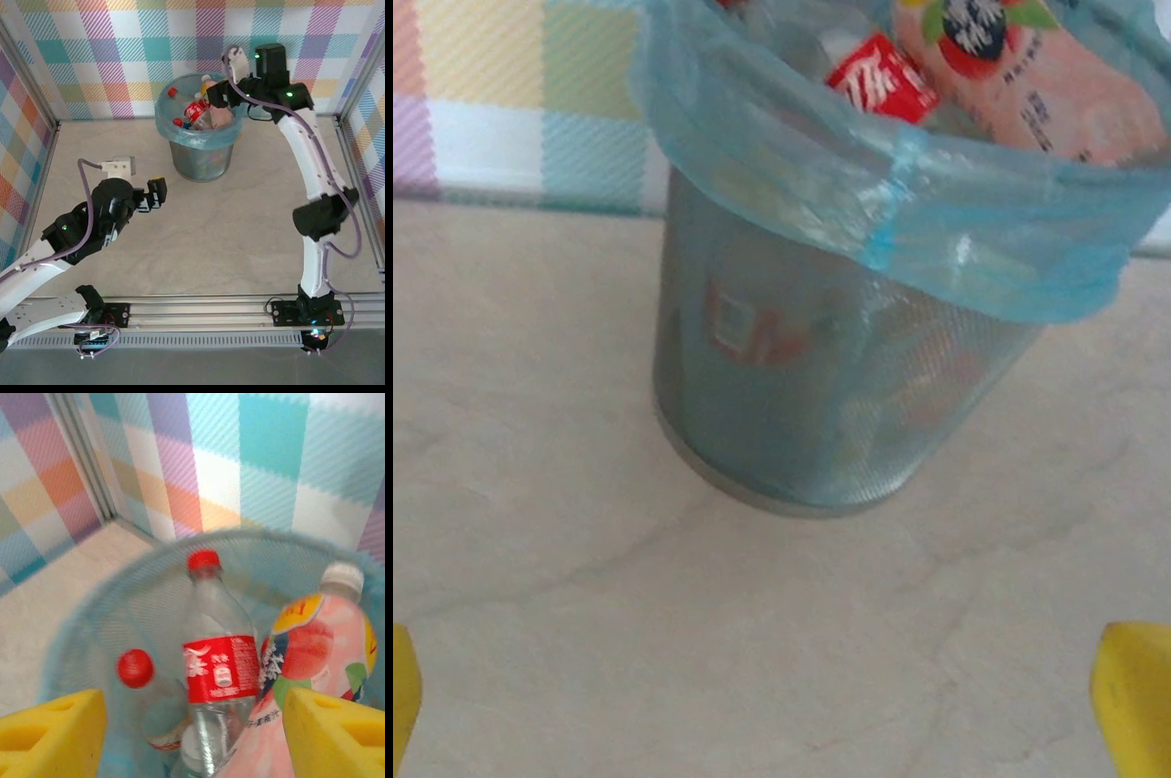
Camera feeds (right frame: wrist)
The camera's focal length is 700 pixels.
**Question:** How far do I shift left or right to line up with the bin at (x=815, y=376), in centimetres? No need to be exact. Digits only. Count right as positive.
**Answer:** 3

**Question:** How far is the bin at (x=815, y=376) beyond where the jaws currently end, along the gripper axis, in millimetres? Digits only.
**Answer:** 258

